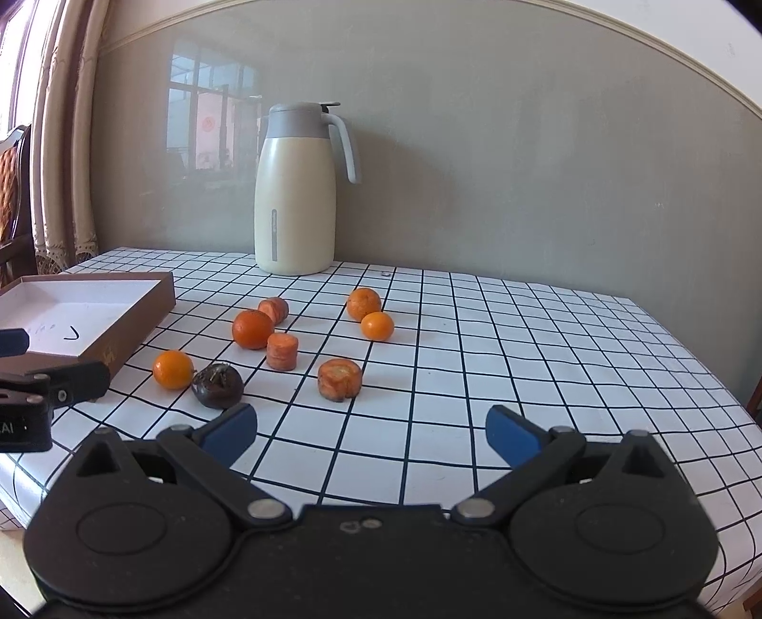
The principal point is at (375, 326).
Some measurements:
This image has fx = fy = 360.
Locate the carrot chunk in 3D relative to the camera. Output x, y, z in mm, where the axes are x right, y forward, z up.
(-26, 279, -43)

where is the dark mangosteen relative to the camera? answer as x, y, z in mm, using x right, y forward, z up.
(-120, 255, -49)

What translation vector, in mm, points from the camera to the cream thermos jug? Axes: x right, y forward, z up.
(-114, 495, 197)

